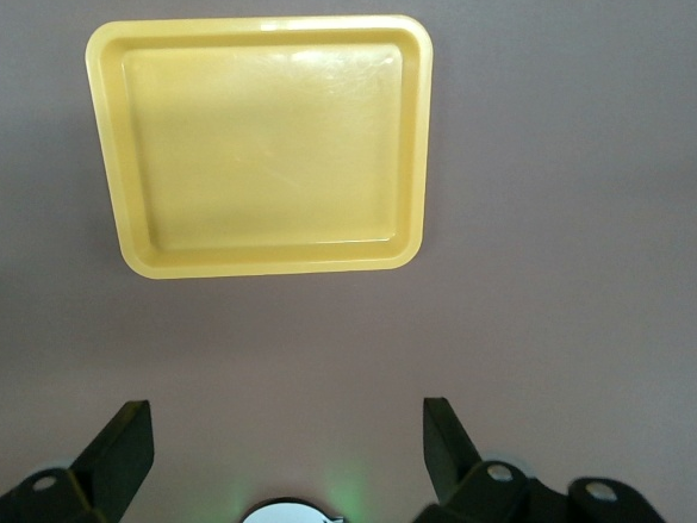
Move the jaws to point at the yellow tray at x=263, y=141: how far each way?
Left by 4.4 centimeters, then up by 12.5 centimeters.
With 16 centimeters more along my pointing direction, would I still be short of the yellow tray?
Yes.
